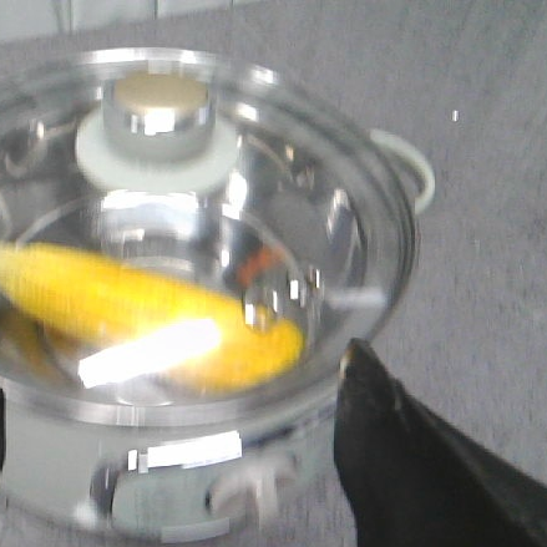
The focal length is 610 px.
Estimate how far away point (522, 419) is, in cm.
37.2
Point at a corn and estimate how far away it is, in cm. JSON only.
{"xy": [104, 302], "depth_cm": 29.5}
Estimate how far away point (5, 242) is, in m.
0.344
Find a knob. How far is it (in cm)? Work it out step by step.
Location: (158, 117)
Endpoints: (104, 117), (214, 117)
Apparent span = 214 - 104 = 110 px
Actual span ~ 4.4 cm
Distance = focal length * actual span / apparent span = 610 * 4.4 / 110 = 24.4 cm
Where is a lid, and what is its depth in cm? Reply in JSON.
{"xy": [162, 236], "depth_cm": 38.4}
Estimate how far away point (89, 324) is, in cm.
30.0
